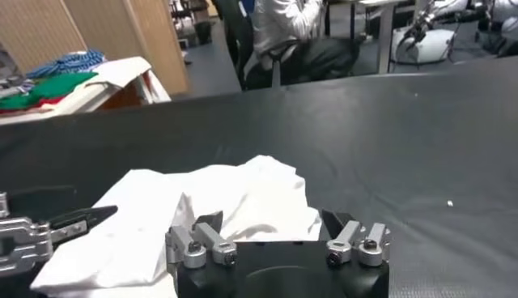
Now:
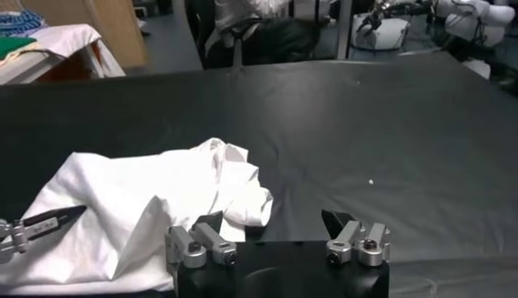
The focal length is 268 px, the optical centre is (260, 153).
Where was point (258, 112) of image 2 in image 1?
[308, 129]
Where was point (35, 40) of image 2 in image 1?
[97, 73]
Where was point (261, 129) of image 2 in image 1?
[313, 146]
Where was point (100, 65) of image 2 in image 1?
[150, 93]
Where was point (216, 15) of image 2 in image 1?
[254, 40]
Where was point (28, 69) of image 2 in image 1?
[91, 99]
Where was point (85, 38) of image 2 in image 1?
[138, 69]
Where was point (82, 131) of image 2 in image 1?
[137, 153]
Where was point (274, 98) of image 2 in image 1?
[324, 114]
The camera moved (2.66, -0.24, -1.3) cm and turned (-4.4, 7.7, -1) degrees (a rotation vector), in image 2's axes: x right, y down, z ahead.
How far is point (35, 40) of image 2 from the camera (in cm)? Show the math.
Same point in image 1: (97, 73)
Lens distortion: small
With the camera's turn undone = (97, 73) rotated by (4.4, -7.7, 1) degrees = (39, 37)
Disparity in x = 39 − 35 = 4 px, too small to triangulate
Depth by eye ≈ 92.0 cm
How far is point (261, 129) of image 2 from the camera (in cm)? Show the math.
Same point in image 1: (313, 146)
Lens distortion: small
With the camera's turn undone = (313, 146) rotated by (4.4, -7.7, 1) degrees = (277, 126)
Disparity in x = 277 − 261 = 16 px
Pixels from centre = 277 − 260 = 17 px
Depth = (focal length × move right − pixels from centre × move ahead) ÷ disparity = (268 × 2.66 − 17 × (-1.3)) ÷ 16 = (712.88 − (-22.1)) ÷ 16 = 734.98 ÷ 16 = 45.9 cm
